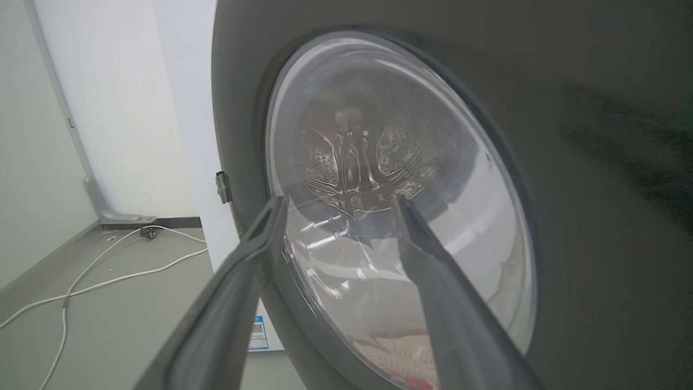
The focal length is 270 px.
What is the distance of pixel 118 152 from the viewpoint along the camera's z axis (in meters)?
0.97

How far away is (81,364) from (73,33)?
38.16 inches

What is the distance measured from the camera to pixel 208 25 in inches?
12.73

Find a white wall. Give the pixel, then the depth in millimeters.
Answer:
(108, 108), 904 millimeters

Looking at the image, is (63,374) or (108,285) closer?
(63,374)

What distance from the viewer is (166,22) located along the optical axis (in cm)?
32.5

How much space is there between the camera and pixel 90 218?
101.1 cm

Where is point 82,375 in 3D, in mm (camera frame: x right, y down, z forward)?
(-607, 436, 569)

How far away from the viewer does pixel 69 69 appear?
843mm

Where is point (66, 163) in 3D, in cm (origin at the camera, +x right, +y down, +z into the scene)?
(-100.1, -8.7, 91.1)

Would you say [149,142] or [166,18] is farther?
[149,142]

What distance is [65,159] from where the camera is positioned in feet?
2.99

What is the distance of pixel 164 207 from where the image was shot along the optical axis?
108.2 centimetres

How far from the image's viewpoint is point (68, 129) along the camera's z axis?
917mm

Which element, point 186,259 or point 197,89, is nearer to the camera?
point 197,89

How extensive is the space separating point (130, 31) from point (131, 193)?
1.954 feet

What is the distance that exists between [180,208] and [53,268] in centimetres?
44.2

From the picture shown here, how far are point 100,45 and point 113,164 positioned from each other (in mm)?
425
